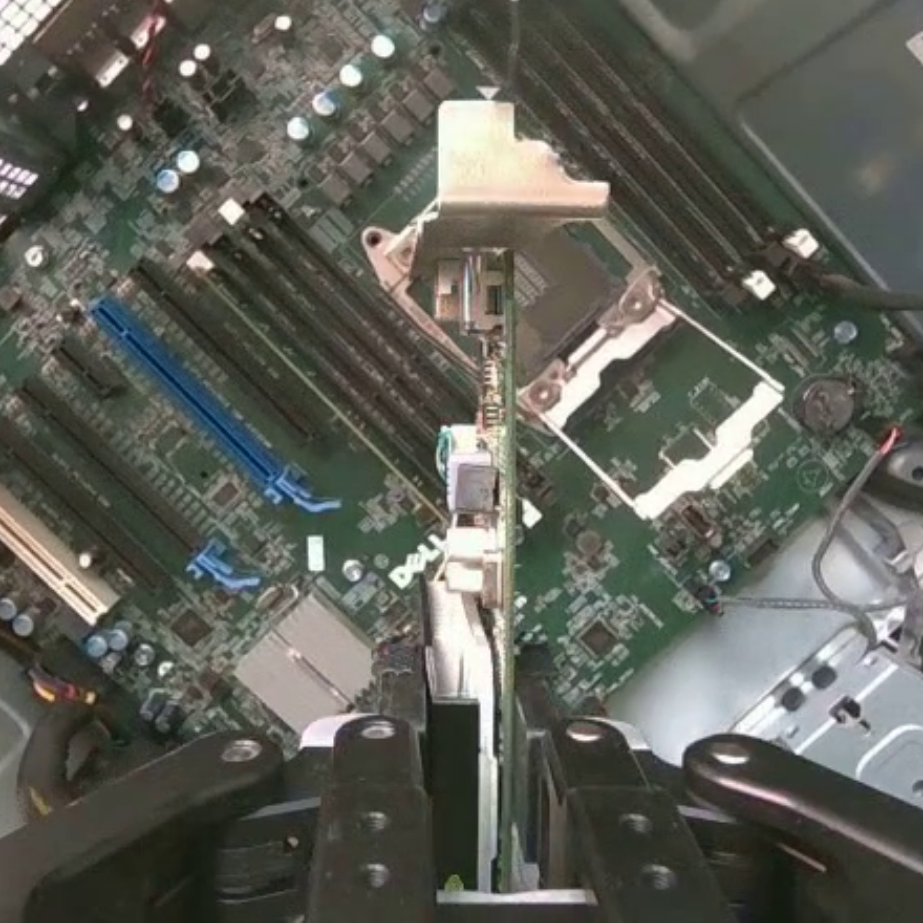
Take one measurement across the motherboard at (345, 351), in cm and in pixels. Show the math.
True span ≈ 29.0 cm
Opposite edges: (111, 100), (641, 667)
Apparent span = √((641 − 111)² + (667 − 100)²) = 776 px
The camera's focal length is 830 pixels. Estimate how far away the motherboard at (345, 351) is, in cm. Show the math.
Depth = focal length × true span / apparent span = 830 × 29.0 / 776 = 31.0 cm
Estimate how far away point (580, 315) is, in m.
0.303
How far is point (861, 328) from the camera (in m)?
0.308
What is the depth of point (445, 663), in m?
0.144
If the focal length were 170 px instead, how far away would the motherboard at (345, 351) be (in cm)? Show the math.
Depth = focal length × true span / apparent span = 170 × 29.0 / 776 = 6.4 cm
